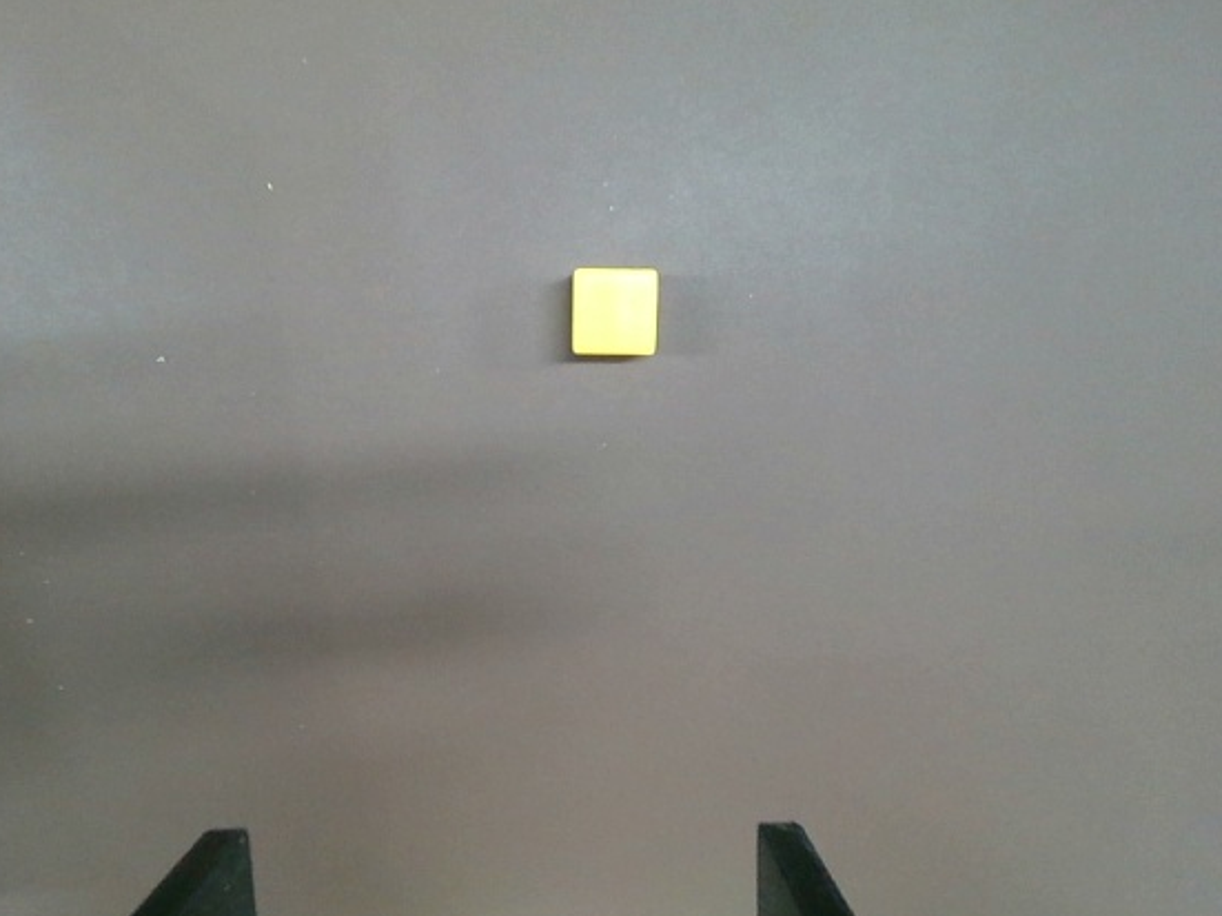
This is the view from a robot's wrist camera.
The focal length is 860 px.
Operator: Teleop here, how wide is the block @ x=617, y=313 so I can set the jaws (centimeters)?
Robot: about 5.2 centimeters
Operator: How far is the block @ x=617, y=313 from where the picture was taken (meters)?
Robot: about 0.515 meters
